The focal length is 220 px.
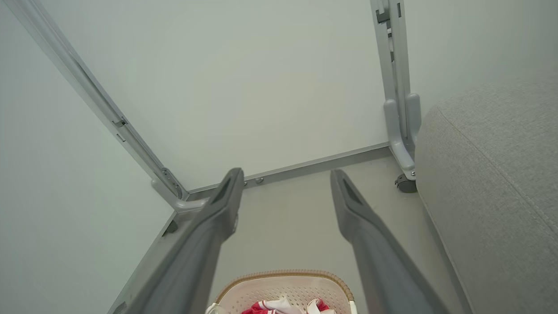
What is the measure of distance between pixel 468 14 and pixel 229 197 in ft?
2.60

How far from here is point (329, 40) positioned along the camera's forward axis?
0.63 m

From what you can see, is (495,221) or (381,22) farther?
(381,22)

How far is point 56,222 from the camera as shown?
564 mm

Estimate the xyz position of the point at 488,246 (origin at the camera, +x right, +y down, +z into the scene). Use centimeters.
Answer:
(25.1, 10.7, 25.3)

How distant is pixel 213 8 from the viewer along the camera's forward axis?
0.62 meters

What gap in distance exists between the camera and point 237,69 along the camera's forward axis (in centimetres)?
70.9

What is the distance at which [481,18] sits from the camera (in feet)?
1.79

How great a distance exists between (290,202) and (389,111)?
1.539ft

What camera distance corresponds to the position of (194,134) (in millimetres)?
873

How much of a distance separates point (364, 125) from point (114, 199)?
88.7 centimetres

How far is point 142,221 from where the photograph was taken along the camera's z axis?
794mm

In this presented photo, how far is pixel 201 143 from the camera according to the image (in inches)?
35.08

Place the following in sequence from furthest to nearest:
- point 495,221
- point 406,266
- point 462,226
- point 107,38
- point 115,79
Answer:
point 115,79, point 107,38, point 462,226, point 495,221, point 406,266

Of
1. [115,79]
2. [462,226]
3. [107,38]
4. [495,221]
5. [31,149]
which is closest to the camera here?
[495,221]

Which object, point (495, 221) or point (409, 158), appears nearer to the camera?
point (495, 221)

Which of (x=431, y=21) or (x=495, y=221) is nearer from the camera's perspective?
(x=495, y=221)

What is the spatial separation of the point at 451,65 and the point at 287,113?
50.4 centimetres

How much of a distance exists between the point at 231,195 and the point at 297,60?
0.67 meters

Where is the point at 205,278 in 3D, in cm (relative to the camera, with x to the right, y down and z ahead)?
(-2.3, 3.8, 6.7)

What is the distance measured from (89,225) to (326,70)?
2.813 ft

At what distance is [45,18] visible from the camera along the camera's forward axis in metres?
0.64

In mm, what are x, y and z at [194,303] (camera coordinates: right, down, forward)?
(-23, 40, 58)
